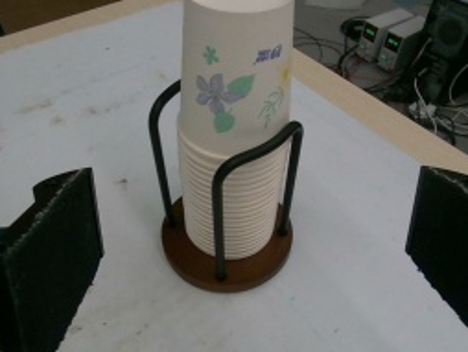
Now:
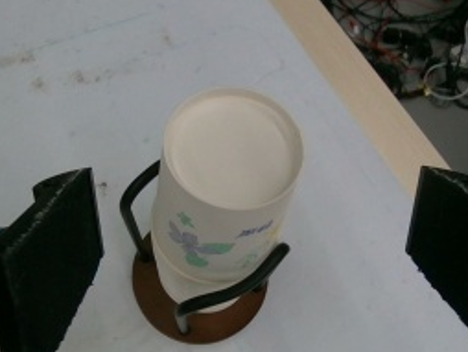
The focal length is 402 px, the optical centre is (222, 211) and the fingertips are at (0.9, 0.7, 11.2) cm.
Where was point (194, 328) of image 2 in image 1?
[230, 275]
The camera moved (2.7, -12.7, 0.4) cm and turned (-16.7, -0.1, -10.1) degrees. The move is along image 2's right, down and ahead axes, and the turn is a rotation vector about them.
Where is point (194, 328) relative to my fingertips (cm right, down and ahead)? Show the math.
Same point in image 1: (230, 275)
Lens distortion: small
Corrected for the turn = (230, 275) rotated by (16.7, 0.1, 10.1) degrees = (230, 158)
Parallax in y = 158 - 328 = -170 px
Pixels from centre = 158 - 211 = -53 px
Depth = (focal length * move down - pixels from centre * move ahead) / parallax = (402 * (-12.7) - (-53) * 0.4) / (-170) = (-5105.4 - (-21.2)) / (-170) = -5084.2 / (-170) = 29.9 cm
Right of the camera = (x - centre x) * depth / focal length = (194 - 222) * 29.9 / 402 = -2.1 cm
Down from the camera = (y - centre y) * depth / focal length = (328 - 211) * 29.9 / 402 = 8.7 cm
Offset = (right, down, depth) - fingertips = (-2.1, 8.7, 29.9) - (0.9, 0.7, 11.2) = (-3.0, 8.0, 18.7) cm
Would closing now pinch that exact spot? no
